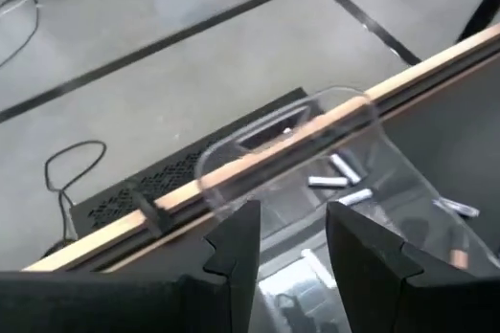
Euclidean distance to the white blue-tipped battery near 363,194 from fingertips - 9.9 in
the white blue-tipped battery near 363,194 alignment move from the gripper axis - right 3.8 in, down 3.7 in
